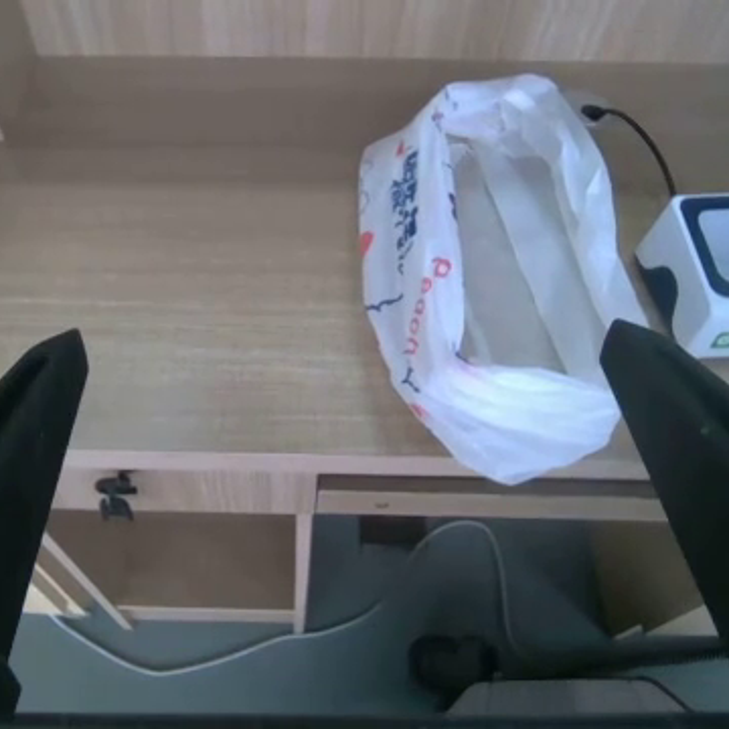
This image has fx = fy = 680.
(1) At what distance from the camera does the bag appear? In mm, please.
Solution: 522
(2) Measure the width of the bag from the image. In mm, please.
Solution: 186
